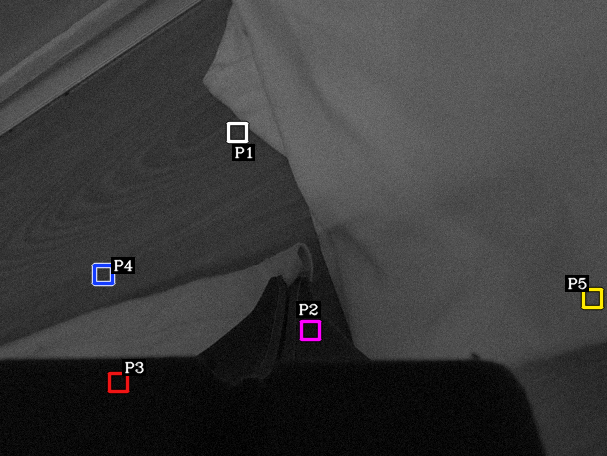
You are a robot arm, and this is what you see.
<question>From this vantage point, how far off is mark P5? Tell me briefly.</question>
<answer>15.7 cm or so.</answer>
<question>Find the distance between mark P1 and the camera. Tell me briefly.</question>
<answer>The camera is 21.8 cm from mark P1.</answer>
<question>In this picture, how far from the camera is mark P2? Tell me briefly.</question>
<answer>I'd say 9.4 cm.</answer>
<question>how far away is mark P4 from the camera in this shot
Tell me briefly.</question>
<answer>About 23.1 cm.</answer>
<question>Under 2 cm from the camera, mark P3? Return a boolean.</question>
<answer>false</answer>
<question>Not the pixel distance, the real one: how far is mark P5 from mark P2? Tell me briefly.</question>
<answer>approx 12.8 cm</answer>
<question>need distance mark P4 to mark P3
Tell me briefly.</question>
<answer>It comes to 22.1 cm.</answer>
